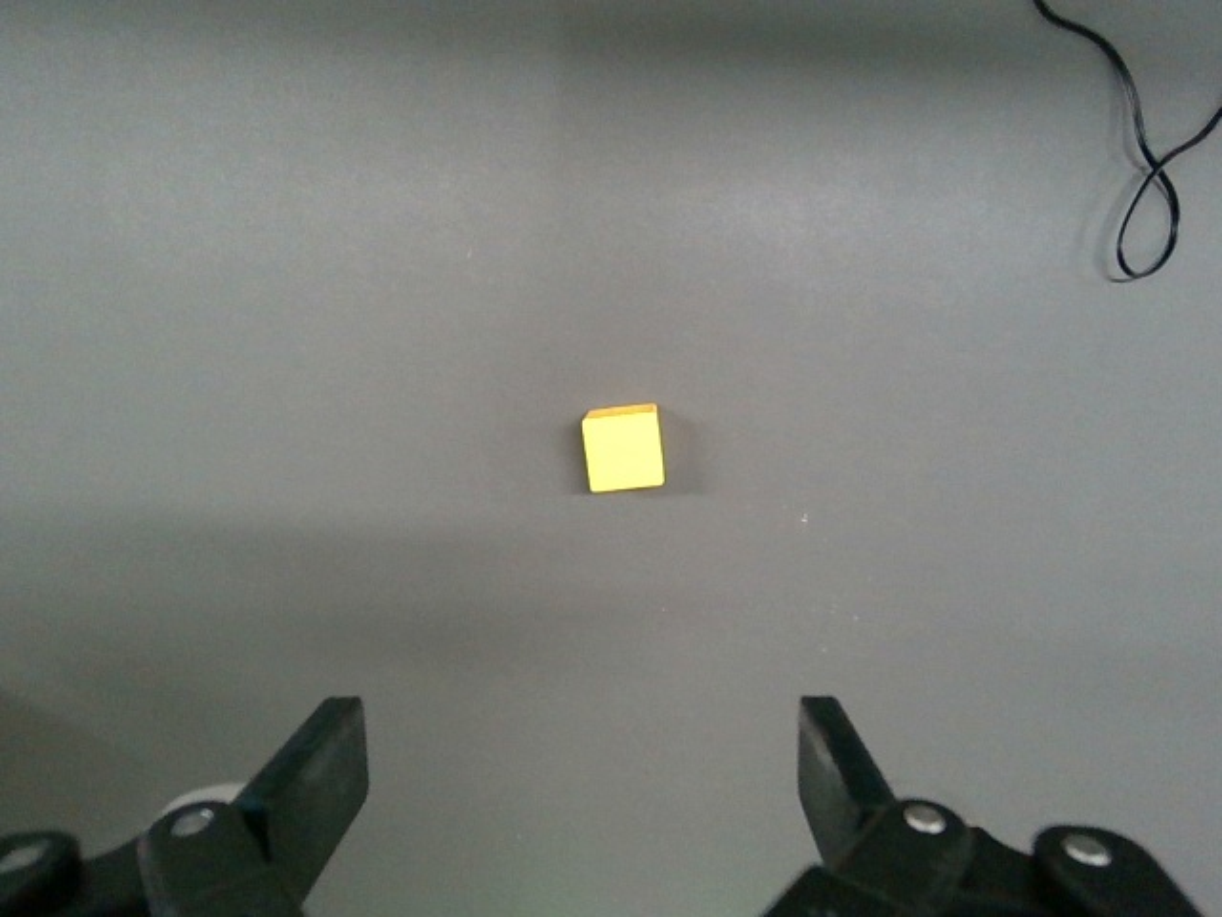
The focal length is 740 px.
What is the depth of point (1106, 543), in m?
0.543
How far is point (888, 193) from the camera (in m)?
0.505
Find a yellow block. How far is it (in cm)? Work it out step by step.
Pixel: (621, 438)
Opposite edges: (618, 408), (627, 488)
Apparent span = sqrt((627 - 618)^2 + (488 - 408)^2) = 81 px
Physical span ≈ 5.4 cm
Distance from the camera = focal length * physical span / apparent span = 740 * 5.4 / 81 = 49.3 cm
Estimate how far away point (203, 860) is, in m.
0.097
